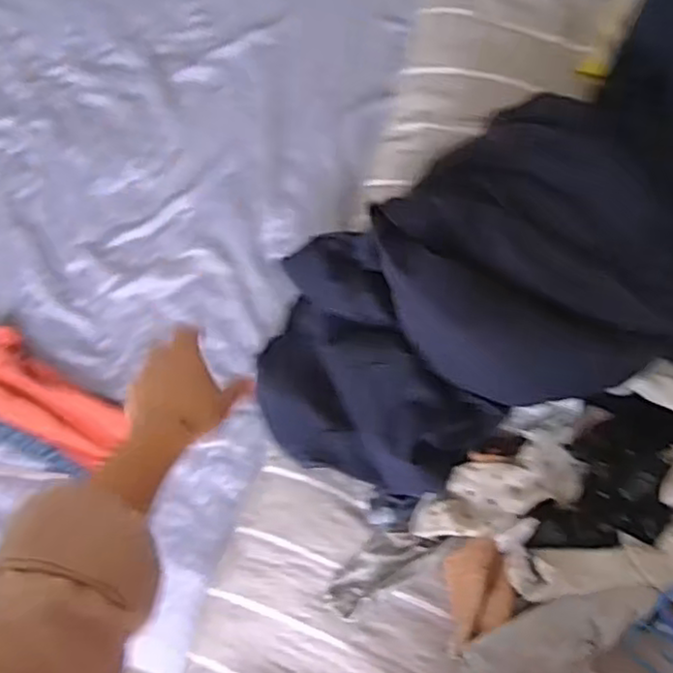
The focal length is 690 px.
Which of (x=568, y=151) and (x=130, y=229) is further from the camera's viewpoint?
(x=130, y=229)

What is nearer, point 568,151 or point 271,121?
point 568,151

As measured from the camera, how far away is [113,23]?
1.06m

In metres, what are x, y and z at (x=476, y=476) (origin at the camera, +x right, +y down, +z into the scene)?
(0.145, 0.145, 0.687)

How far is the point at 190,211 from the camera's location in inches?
37.53

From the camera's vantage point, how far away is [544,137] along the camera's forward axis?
2.297 ft

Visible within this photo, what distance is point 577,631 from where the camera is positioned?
0.61 metres

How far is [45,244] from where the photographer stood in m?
0.98

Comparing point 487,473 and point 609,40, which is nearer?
point 487,473

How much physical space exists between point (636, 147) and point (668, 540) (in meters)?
0.38

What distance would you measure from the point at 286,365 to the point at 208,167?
33.1 centimetres

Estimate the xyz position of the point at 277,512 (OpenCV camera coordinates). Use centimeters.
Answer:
(-6.2, 19.5, 75.9)

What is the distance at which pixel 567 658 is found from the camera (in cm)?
59.8

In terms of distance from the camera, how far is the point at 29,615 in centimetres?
32.6

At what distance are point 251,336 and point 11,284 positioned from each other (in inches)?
12.99

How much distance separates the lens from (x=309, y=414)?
29.23 inches

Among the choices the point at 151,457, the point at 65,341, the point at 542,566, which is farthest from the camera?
the point at 65,341

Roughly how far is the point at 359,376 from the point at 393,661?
0.973 feet

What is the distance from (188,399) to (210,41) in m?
0.68

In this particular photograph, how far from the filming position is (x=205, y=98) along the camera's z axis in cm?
100.5

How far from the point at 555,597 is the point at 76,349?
648mm

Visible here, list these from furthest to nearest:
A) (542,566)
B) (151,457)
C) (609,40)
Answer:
(609,40), (542,566), (151,457)

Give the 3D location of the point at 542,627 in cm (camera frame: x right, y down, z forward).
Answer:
(19.9, 28.2, 61.5)
